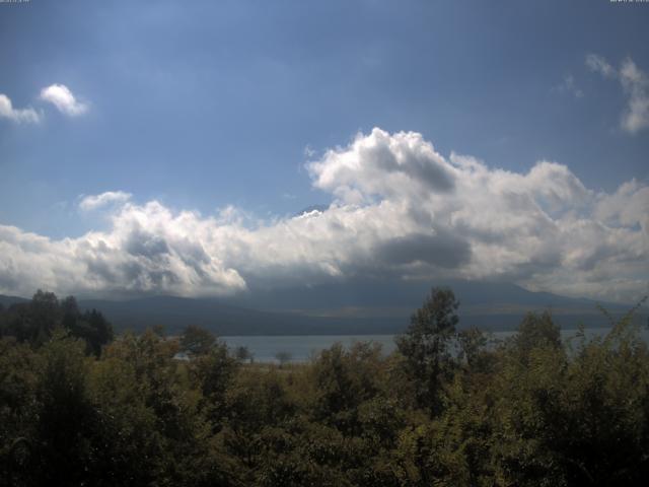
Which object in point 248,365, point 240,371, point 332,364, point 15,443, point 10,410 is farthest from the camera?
point 248,365

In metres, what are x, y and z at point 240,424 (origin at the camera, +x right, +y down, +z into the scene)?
(-2.97, 6.43, 19.44)

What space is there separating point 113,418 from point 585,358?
9692mm

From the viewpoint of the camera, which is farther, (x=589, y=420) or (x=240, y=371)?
(x=240, y=371)

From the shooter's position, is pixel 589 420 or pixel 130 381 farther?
pixel 130 381

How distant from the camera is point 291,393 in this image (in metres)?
22.8

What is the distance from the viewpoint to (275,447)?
1294 centimetres

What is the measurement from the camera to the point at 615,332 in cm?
1196

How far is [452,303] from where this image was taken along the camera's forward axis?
30.9 metres

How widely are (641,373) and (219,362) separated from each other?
62.6ft

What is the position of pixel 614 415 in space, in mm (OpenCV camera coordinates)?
(5484, 3256, 10359)

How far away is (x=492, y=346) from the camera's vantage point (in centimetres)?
3503

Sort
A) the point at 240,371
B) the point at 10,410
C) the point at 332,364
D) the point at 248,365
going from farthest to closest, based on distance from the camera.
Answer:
1. the point at 248,365
2. the point at 240,371
3. the point at 332,364
4. the point at 10,410

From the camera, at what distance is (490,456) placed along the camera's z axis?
11.3m

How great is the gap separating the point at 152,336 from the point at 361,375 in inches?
438

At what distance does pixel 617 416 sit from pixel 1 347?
18892mm

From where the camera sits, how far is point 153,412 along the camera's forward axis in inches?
552

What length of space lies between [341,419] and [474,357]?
1564 cm

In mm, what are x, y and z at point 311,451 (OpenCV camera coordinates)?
(-287, 4718, 12383)

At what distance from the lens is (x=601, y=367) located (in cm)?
1069

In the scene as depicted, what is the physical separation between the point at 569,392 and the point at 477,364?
75.0 ft

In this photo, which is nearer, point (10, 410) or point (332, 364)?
point (10, 410)

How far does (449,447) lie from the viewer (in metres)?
11.4
